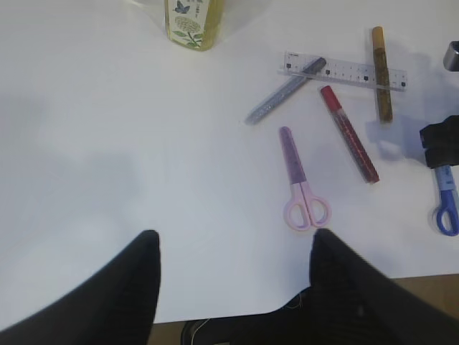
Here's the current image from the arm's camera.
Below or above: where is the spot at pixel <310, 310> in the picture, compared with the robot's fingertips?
Below.
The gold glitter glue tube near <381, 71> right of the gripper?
Yes.
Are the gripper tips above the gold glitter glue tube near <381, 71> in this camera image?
No.
